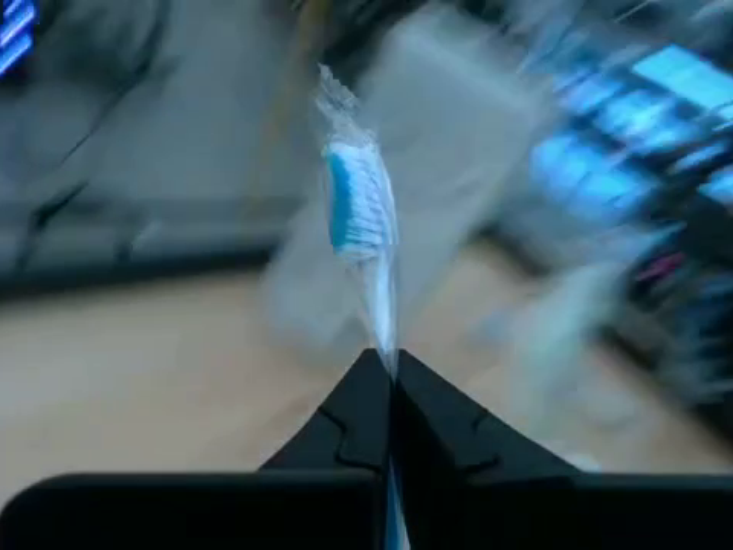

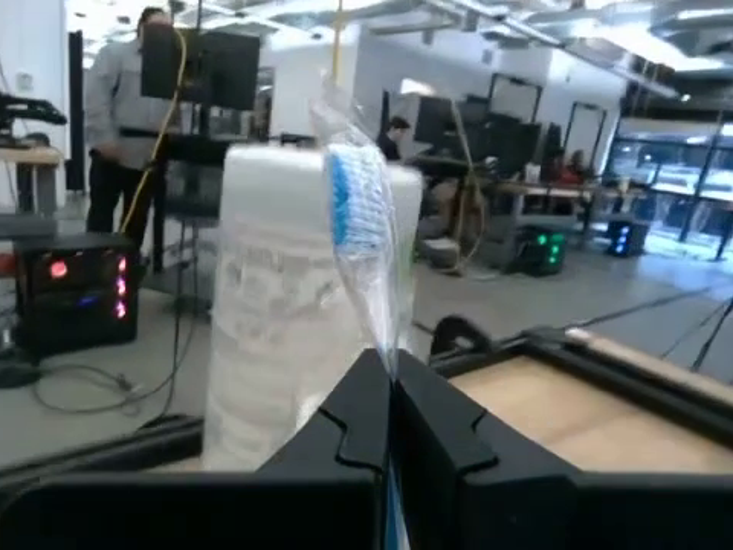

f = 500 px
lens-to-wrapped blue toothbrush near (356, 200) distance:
4.3 inches
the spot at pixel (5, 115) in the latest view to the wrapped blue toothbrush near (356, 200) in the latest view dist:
103.4 inches
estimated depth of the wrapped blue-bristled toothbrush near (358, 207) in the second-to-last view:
4.5 inches
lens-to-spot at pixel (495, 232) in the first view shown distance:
28.8 inches
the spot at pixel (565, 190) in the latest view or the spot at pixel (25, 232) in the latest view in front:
the spot at pixel (25, 232) in the latest view
